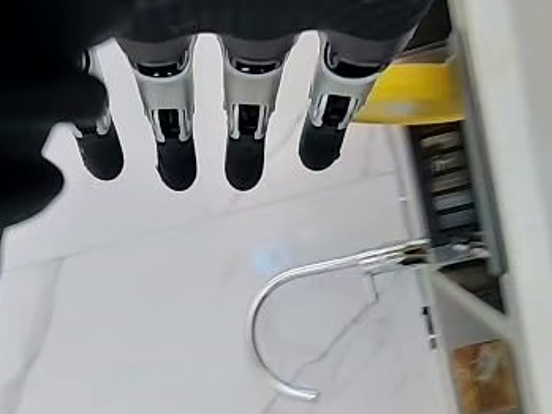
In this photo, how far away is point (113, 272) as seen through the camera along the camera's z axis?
1.01 metres

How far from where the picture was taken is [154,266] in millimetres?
1000

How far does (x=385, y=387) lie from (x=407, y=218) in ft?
1.07

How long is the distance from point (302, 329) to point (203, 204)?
1.030ft

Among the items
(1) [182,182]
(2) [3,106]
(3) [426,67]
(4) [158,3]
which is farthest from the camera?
(3) [426,67]

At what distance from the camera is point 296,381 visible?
3.239 feet

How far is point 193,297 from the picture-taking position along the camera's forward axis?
99.6cm

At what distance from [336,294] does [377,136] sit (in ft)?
0.98

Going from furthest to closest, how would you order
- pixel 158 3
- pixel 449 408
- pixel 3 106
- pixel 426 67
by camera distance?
1. pixel 449 408
2. pixel 426 67
3. pixel 158 3
4. pixel 3 106

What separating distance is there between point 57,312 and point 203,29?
109.1 cm

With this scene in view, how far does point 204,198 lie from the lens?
97.5 cm

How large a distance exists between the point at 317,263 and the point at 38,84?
918mm

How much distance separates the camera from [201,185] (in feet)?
3.20

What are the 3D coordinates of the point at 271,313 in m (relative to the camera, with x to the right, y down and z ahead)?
(-0.010, 0.214, 0.983)

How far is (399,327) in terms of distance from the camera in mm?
951

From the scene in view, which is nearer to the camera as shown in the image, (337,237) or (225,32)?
(225,32)

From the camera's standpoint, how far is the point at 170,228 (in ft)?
3.25

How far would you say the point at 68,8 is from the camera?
0.197 feet

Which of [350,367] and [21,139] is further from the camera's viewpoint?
[350,367]

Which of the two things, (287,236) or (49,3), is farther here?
(287,236)

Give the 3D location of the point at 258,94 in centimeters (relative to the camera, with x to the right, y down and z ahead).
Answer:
(-0.6, -3.3, 15.4)

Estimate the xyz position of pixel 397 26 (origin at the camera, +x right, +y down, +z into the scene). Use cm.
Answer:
(2.1, -3.2, 9.8)
